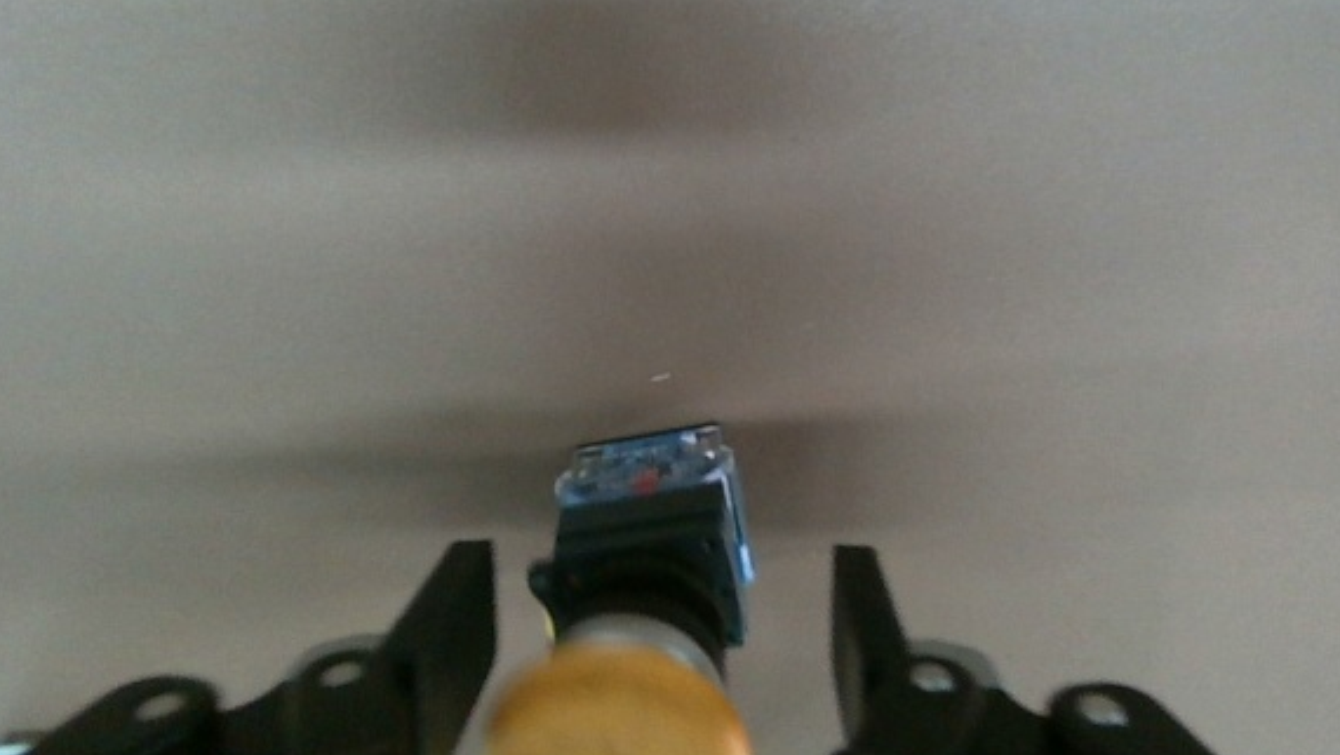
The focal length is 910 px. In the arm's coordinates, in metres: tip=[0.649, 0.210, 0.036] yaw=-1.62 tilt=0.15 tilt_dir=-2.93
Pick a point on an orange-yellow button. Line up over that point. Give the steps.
Orange-yellow button: pixel (612, 735)
Spot straight below the gripper: (670, 593)
Gap right in the picture ≈ -0.007 m
Gap up in the picture ≈ 0.006 m (measured in the arm's xy plane; from this camera angle, the point appears below the landing spot)
Picture right, in the arm's axes = (cos(yaw), sin(yaw)) = (cos(-1.62), sin(-1.62)) = (-0.049, -0.999)
Picture up, in the arm's axes = (-sin(yaw), cos(yaw)) = (0.999, -0.049)
Move = gap right × picture right + gap up × picture up = -0.007 × (-0.049, -0.999) + 0.006 × (0.999, -0.049) = (0.006, 0.007) m
New position = tip + move = (0.649, 0.210) + (0.006, 0.007) = (0.655, 0.217) m
Length of the move = √(0.006² + 0.007²) = 0.009 m
Lined up to begin with (within 0.02 m)? 0.009 < 0.02, so yes
